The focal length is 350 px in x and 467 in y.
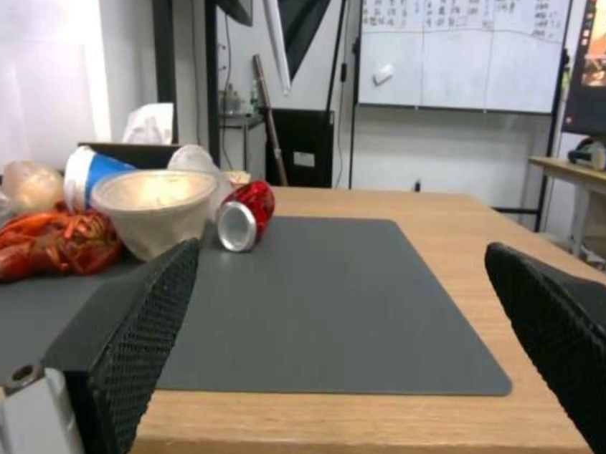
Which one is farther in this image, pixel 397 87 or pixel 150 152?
pixel 397 87

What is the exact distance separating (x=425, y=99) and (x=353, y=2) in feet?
2.455

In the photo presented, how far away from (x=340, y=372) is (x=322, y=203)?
477 millimetres

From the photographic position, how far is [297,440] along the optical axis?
0.715 ft

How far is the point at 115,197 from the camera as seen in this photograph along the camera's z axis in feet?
1.563

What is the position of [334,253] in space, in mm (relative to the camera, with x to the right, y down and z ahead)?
(45, 28, 492)

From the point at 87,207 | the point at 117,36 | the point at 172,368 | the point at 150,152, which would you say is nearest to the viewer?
the point at 172,368

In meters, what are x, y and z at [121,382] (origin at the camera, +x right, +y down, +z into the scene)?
(-0.038, 0.025, 0.074)

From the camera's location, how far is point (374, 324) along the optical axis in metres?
0.333

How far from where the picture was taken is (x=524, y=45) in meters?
2.462

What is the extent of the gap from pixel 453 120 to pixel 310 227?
2.747 metres

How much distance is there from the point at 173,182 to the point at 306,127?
237.5cm

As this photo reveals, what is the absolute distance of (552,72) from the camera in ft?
8.185

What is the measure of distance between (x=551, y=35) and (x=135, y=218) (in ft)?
9.890

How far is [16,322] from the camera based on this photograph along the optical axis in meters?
0.322

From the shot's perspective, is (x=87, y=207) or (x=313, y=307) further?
(x=87, y=207)

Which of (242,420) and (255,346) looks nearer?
(242,420)

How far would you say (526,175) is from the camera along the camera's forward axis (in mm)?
2990

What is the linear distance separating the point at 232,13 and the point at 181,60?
349 mm

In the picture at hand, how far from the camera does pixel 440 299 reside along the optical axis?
37.9 cm

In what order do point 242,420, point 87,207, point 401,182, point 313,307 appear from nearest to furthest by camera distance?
point 242,420
point 313,307
point 87,207
point 401,182

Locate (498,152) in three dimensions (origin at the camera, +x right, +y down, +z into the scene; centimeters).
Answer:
(168.3, -48.3, 297.7)

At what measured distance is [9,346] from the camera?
29.1 cm
